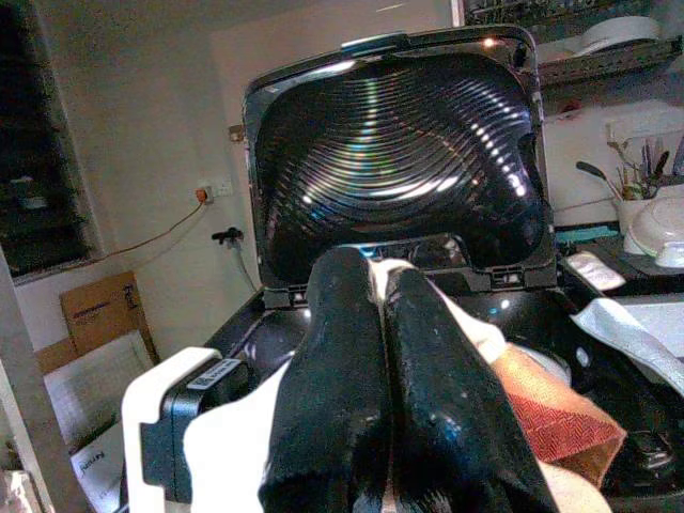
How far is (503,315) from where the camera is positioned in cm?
62.8

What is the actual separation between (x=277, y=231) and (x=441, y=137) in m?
0.298

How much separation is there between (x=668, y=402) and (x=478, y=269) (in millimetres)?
290

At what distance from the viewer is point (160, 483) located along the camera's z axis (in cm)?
14.1

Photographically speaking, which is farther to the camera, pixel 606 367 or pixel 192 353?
pixel 606 367

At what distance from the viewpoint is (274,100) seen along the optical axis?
2.377 ft

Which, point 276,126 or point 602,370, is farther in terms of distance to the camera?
point 276,126

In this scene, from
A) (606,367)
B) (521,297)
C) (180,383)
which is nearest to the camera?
(180,383)

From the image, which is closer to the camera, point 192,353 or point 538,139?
point 192,353

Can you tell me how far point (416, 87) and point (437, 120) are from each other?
0.063 m

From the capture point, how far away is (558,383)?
10.7 centimetres

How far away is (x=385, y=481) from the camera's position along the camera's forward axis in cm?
6.3

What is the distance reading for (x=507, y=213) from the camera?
621mm

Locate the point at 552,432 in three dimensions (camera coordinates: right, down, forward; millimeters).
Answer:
(48, 41, 97)

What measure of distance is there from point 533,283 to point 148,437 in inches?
22.92

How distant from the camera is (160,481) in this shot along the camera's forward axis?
141 mm

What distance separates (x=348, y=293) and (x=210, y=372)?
0.109 meters

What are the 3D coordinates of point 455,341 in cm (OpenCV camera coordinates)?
(1.8, 1.4, 6.7)

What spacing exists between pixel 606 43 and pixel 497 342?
4.596 feet

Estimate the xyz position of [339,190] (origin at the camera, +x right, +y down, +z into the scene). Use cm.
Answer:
(-0.1, -9.3, 68.4)

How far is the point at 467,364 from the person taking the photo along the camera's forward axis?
63 millimetres

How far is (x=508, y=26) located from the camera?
0.633m

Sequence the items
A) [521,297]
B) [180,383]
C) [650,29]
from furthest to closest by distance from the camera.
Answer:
[650,29], [521,297], [180,383]
